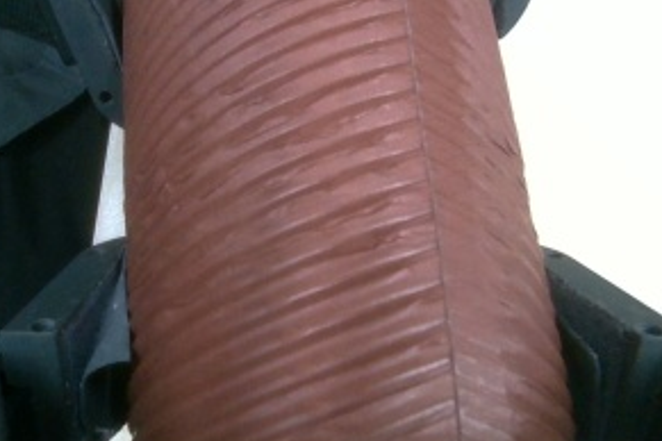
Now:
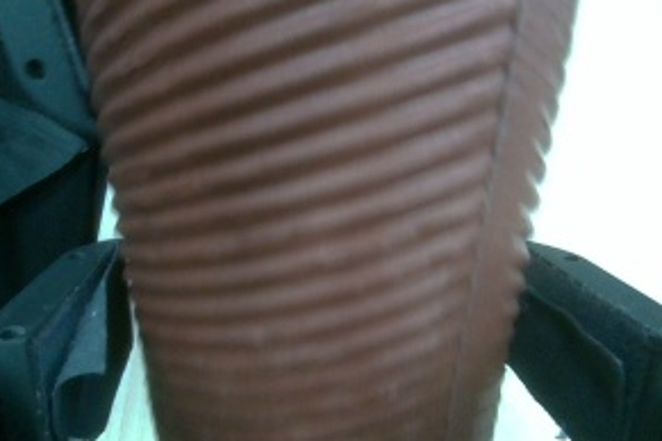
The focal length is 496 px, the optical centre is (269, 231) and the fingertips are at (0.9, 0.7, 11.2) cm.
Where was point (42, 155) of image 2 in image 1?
[51, 89]
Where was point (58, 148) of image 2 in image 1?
[67, 81]
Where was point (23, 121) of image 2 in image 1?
[32, 52]
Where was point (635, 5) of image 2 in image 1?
out of view
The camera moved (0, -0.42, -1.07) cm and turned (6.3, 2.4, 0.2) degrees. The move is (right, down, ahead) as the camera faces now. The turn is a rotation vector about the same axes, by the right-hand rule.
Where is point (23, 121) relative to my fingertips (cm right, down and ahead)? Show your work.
Match in image 1: (32, 52)
Lens distortion: small
With the camera's turn undone = (32, 52) rotated by (-6.3, -2.4, -0.2) degrees = (14, 109)
Parallax in y = 109 - 121 = -12 px
Pixels from centre = 109 - 231 = -122 px
Depth = (focal length · move down - pixels from centre · move ahead) / parallax = (496 · (-0.42) - (-122) · (-1.07)) / (-12) = (-208.32 - 130.54) / (-12) = -338.86 / (-12) = 28.2 cm
Right of the camera = (x - centre x) · depth / focal length = (23 - 269) · 28.2 / 496 = -14.0 cm
Down from the camera = (y - centre y) · depth / focal length = (121 - 231) · 28.2 / 496 = -6.3 cm
From the fingertips = (right, down, depth) - fingertips = (-14.0, -6.3, 28.2) - (0.9, 0.7, 11.2) = (-14.9, -7.0, 17.0) cm
Would closing now pinch that exact spot? no
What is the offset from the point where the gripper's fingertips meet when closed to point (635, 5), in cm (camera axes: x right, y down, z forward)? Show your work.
Match in image 1: out of view, so can't triangulate
Depth ≈ 24.1 cm
Right of the camera ≈ 18.0 cm
Down from the camera ≈ -11.1 cm
From the fingertips = (right, down, depth) - fingertips = (18.0, -11.1, 24.1) - (0.9, 0.7, 11.2) = (17.1, -11.8, 12.9) cm
Would closing now pinch that exact spot? no
